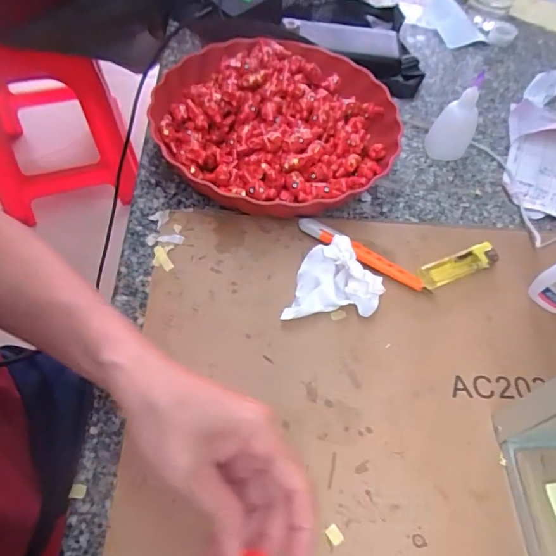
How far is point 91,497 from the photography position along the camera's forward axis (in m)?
0.305

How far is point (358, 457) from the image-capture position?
0.328m

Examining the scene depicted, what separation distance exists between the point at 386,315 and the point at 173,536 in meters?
0.227

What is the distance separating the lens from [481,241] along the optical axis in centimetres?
43.4

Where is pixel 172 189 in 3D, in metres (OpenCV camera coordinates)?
(-0.104, -0.088, 0.457)

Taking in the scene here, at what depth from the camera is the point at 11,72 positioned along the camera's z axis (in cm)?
106.9

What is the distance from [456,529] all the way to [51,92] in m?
1.452

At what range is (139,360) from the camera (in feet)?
0.852

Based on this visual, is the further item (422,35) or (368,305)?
(422,35)

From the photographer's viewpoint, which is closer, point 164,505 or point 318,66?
point 164,505

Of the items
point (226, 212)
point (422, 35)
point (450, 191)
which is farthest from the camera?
point (422, 35)

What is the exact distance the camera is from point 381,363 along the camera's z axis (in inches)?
14.49

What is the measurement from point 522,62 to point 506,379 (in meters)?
0.490

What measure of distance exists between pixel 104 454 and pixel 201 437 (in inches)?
4.96

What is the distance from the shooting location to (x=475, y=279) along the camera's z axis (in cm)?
41.7

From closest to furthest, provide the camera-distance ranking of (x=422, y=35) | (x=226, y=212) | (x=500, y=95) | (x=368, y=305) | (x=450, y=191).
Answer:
(x=368, y=305) < (x=226, y=212) < (x=450, y=191) < (x=500, y=95) < (x=422, y=35)

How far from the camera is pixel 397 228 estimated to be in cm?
44.8

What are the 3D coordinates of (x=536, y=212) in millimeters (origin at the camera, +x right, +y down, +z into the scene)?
(267, -68, 480)

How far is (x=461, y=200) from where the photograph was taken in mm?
485

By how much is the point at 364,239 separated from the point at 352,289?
0.075 metres

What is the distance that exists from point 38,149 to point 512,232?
1.427 meters

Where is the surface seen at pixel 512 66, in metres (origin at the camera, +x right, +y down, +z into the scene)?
(0.317, -0.285, 0.627)

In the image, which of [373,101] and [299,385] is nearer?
[299,385]
